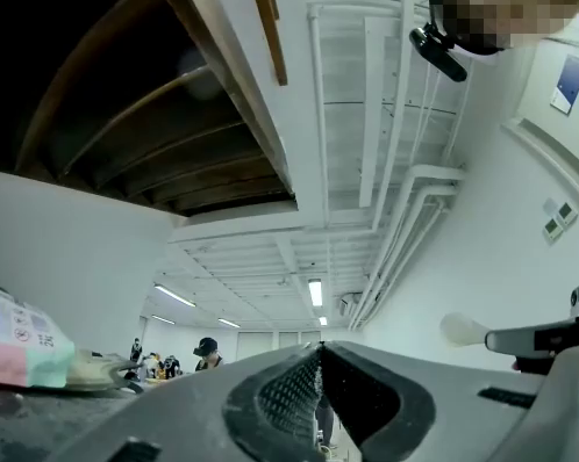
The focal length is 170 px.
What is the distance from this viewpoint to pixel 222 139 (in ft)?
2.880

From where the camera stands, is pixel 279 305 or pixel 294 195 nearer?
pixel 294 195

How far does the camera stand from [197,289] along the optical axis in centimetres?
372.5

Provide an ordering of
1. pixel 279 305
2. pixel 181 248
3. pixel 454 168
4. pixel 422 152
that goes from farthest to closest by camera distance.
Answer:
pixel 279 305 → pixel 181 248 → pixel 422 152 → pixel 454 168

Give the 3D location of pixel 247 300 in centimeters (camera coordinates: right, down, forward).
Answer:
(-107.4, 166.5, 408.3)

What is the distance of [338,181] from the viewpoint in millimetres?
1609

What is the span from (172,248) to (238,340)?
3.760 meters

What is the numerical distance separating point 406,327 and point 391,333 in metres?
0.718

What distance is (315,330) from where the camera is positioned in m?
4.517

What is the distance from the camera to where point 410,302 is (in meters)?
1.918

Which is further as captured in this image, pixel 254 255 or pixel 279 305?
pixel 279 305

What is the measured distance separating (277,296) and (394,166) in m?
3.461

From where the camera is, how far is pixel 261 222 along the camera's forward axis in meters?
1.729

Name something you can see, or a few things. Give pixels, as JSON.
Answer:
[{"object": "scoop", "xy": [462, 330]}]

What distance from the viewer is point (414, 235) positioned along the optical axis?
5.470 ft

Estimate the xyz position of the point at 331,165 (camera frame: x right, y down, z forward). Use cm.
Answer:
(35.9, -58.6, 148.9)

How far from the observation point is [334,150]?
1.384 meters

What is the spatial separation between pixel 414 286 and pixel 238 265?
2.717 meters
